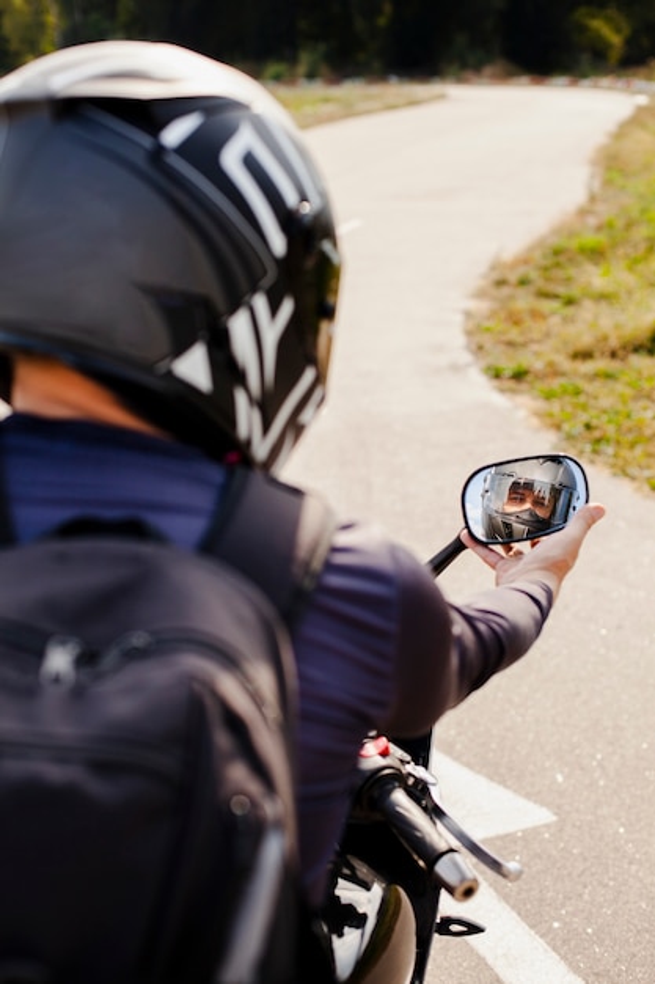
how far behind point (x=219, y=334), depth-wise, is the mirror housing at (x=523, y=497), in feet?
Something like 1.3 ft.
Work out which of point (x=3, y=217) and the brake lever is closer to the camera.
Point (x=3, y=217), I think.
The handlebar grip — depth, in feet?
Estimated at 5.9 ft.
What's the z-distance of point (x=220, y=646) from the camera, in feet?
Around 4.5 ft.
Work out how far point (x=112, y=337) is from the camera's viewpoint. Measure in feet.
Close to 5.0 ft.
Please give distance of the mirror housing at (x=523, y=497) from the handlebar grip at (x=421, y=837). Measure in feet.
approx 1.3 ft
In three-dimensional space, how far apart are point (x=220, y=646) and the brake lever at (x=459, y=830), in feet?
Roughly 1.9 ft.
